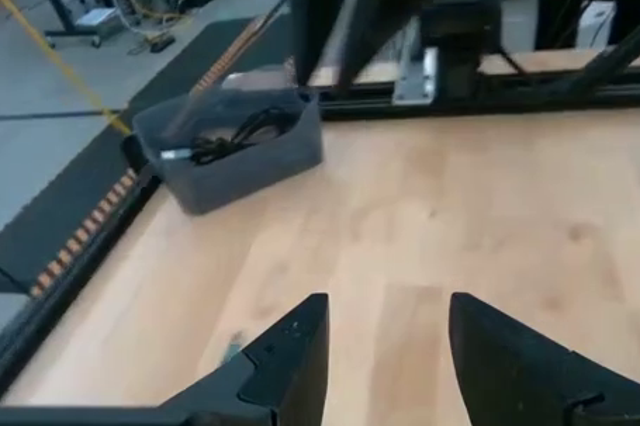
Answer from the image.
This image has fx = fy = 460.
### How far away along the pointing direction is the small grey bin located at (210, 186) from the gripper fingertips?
roughly 38.5 cm

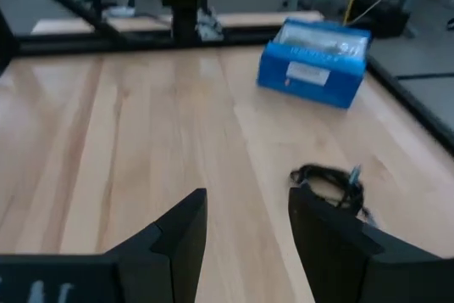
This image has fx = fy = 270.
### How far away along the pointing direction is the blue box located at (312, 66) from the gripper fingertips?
roughly 36.3 cm

